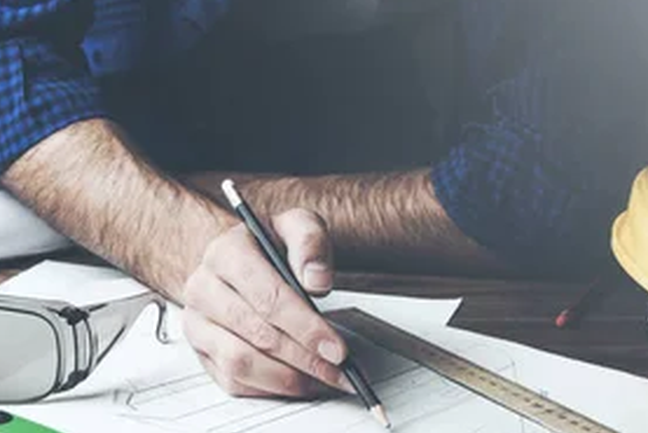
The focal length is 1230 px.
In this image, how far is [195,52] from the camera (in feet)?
4.99

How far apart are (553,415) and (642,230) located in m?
0.25

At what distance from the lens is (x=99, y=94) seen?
1.35 m

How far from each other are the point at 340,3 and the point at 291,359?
732mm

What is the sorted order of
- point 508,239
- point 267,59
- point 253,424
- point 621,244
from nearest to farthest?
point 253,424 < point 621,244 < point 508,239 < point 267,59

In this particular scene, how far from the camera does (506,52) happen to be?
1.52 m

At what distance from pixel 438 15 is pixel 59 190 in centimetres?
53

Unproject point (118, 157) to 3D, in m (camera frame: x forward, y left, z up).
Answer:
(1.26, 0.21, 0.06)

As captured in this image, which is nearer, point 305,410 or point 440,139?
point 305,410

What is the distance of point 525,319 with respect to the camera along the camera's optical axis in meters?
1.06

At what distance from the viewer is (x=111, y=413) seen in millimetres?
823

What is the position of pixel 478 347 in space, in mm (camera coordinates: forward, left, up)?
(975, -122, -104)

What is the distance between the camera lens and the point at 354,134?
1.59m

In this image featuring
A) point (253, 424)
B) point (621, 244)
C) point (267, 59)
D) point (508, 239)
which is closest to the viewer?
point (253, 424)

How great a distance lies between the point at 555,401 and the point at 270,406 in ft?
0.66

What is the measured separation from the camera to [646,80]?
4.84 feet

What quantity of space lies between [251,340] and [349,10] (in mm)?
723

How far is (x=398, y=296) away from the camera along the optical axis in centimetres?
111

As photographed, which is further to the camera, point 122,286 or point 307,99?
point 307,99

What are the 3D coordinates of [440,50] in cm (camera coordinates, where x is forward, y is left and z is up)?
(153, -14, 21)

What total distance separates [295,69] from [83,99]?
0.32 m

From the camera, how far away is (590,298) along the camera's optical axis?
107 cm
